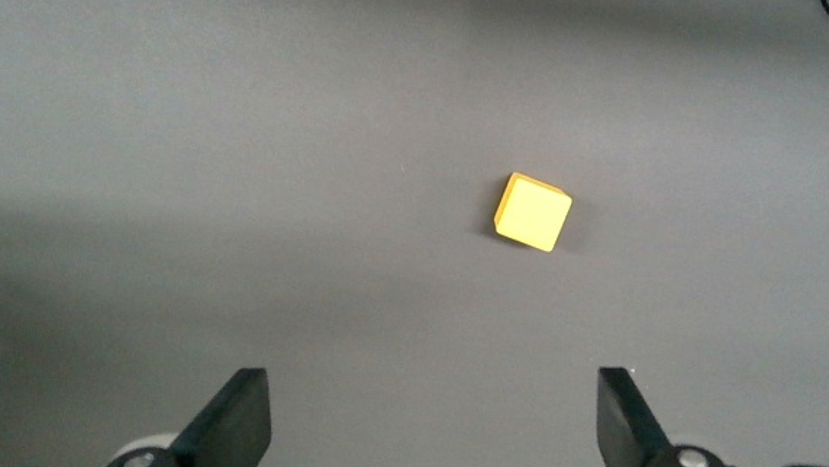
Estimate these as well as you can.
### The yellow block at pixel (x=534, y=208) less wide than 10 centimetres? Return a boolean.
true

